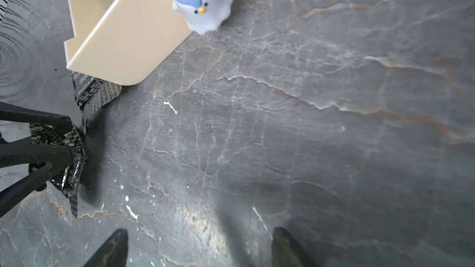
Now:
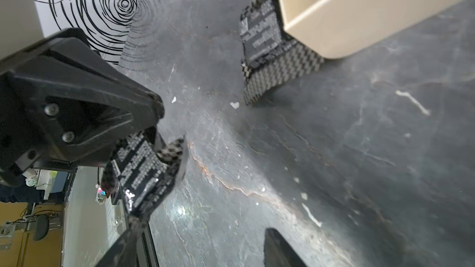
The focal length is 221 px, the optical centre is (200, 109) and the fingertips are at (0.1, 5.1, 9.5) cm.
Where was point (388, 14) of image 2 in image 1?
[141, 52]
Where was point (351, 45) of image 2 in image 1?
[135, 74]
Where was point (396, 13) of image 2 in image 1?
[147, 52]
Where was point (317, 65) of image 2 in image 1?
[118, 91]
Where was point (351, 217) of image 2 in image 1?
[151, 201]
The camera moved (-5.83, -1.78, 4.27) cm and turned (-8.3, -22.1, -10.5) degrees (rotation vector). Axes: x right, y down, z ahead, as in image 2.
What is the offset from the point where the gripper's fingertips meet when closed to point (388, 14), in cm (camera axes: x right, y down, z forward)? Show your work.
Same point in image 1: (141, 52)
Lens distortion: small
Without the rotation = (141, 52) rotated by (8.3, 22.1, 10.5) degrees = (241, 15)
Shift in x = 241 - 388 = -147 px
Pixels from centre = 241 - 200 = 41 px
Depth = (focal length * move right - pixels from centre * move ahead) / shift = (221 * (-5.83) - 41 * 4.27) / (-147) = (-1288.43 - 175.07) / (-147) = -1463.5 / (-147) = 10.0 cm
Right of the camera ~ 8.6 cm
Down from the camera ~ -4.0 cm
Offset = (right, down, depth) - fingertips = (8.6, -4.0, 10.0) - (0.1, 5.1, 9.5) = (8.5, -9.1, 0.5) cm
If I closed now, would that point be between the fingertips? no
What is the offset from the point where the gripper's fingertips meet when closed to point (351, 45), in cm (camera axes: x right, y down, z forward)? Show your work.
Same point in image 1: (135, 74)
Lens distortion: small
Without the rotation = (135, 74) rotated by (8.3, 22.1, 10.5) degrees = (232, 38)
Shift in x = 232 - 351 = -119 px
Pixels from centre = 232 - 200 = 32 px
Depth = (focal length * move right - pixels from centre * move ahead) / shift = (221 * (-5.83) - 32 * 4.27) / (-119) = (-1288.43 - 136.64) / (-119) = -1425.07 / (-119) = 12.0 cm
Right of the camera ~ 8.2 cm
Down from the camera ~ -3.3 cm
Offset = (right, down, depth) - fingertips = (8.2, -3.3, 12.0) - (0.1, 5.1, 9.5) = (8.1, -8.4, 2.5) cm
If I closed now, would that point be between the fingertips? no
